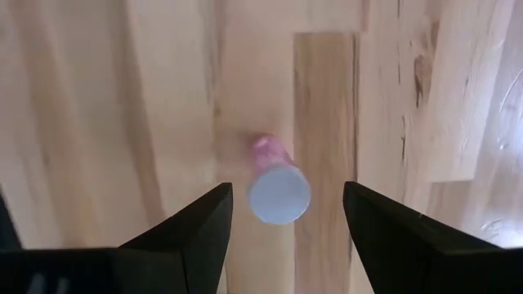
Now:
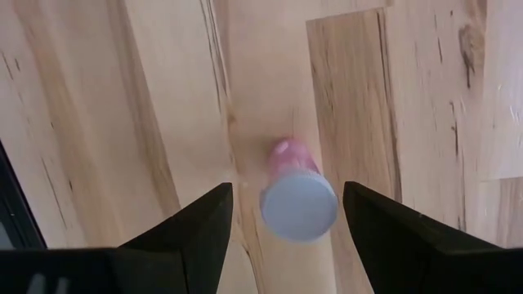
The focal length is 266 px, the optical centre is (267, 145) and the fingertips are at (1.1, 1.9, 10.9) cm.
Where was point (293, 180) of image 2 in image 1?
[278, 173]
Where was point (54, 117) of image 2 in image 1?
[36, 99]
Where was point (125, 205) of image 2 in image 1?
[106, 193]
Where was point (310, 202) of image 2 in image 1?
[289, 192]
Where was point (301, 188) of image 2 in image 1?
[284, 180]
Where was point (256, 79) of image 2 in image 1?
[243, 78]
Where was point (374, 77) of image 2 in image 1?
[345, 90]
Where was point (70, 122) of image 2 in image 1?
[55, 105]
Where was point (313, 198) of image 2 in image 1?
[292, 188]
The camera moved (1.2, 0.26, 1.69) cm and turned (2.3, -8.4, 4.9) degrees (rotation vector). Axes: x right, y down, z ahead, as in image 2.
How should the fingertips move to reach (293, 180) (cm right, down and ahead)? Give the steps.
Same point in image 1: (278, 173)
Lens distortion: small
With the camera's turn undone = (278, 173) rotated by (-2.3, 8.4, -4.9) degrees = (321, 182)
Shift in x = 321 - 293 = 28 px
Pixels from centre = 321 - 267 = 54 px
Depth = (focal length · move right - pixels from centre · move ahead) / shift = (266 · 1.2 - 54 · 1.69) / 28 = (319.2 - 91.26) / 28 = 227.94 / 28 = 8.1 cm
Right of the camera = (x - centre x) · depth / focal length = (293 - 267) · 8.1 / 266 = 0.8 cm
Down from the camera = (y - centre y) · depth / focal length = (180 - 145) · 8.1 / 266 = 1.1 cm
From the fingertips = (right, down, depth) - fingertips = (0.8, 1.1, 8.1) - (1.1, 1.9, 10.9) = (-0.3, -0.8, -2.8) cm
Would closing now pinch that exact spot? maybe
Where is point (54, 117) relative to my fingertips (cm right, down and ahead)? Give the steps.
Same point in image 1: (36, 99)
Lens distortion: small
With the camera's turn undone = (36, 99) rotated by (-2.3, 8.4, -4.9) degrees = (96, 130)
Shift in x = 96 - 54 = 42 px
Pixels from centre = 96 - 267 = -171 px
Depth = (focal length · move right - pixels from centre · move ahead) / shift = (266 · 1.2 - (-171) · 1.69) / 42 = (319.2 - (-288.99)) / 42 = 608.19 / 42 = 14.5 cm
Right of the camera ≈ -11.8 cm
Down from the camera ≈ -1.6 cm
From the fingertips = (right, down, depth) - fingertips = (-11.8, -1.6, 14.5) - (1.1, 1.9, 10.9) = (-12.9, -3.5, 3.6) cm
Would closing now pinch that exact spot? no
